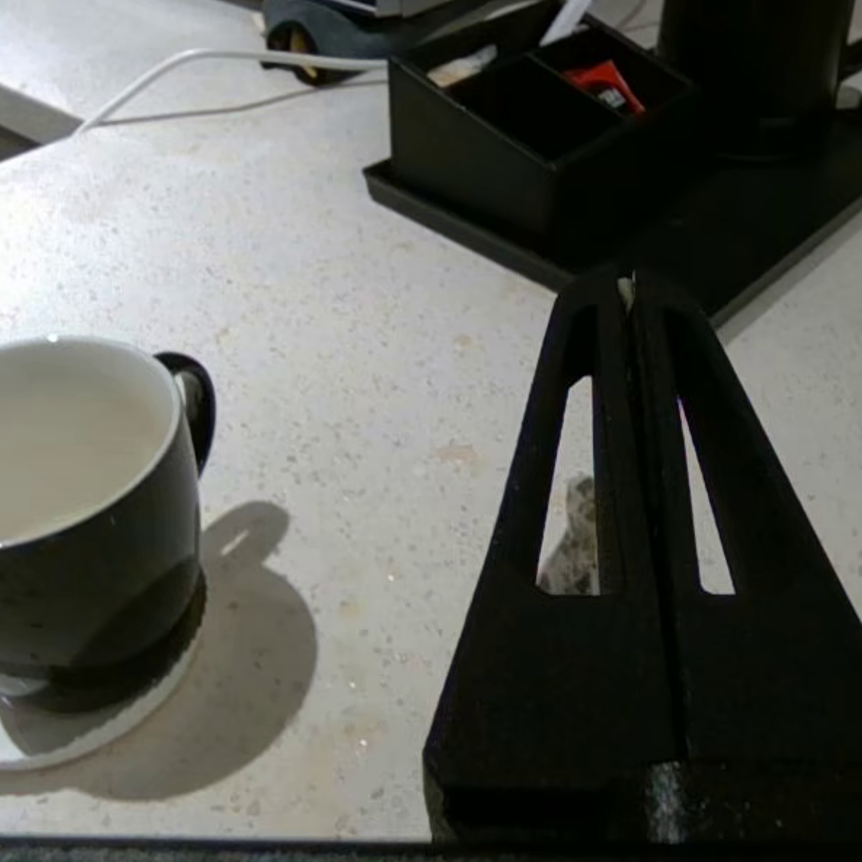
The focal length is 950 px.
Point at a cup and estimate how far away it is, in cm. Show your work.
Position in the image: (26, 500)
Opposite edges: (16, 341), (22, 675)
Size in pixels = √((22 - 16)² + (675 - 341)²) = 334 px
True size ≈ 10.2 cm
Depth = focal length · true size / size in pixels = 950 · 10.2 / 334 = 29.0 cm
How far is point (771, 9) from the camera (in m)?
0.588
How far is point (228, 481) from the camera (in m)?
0.393
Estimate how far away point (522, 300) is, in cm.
50.6
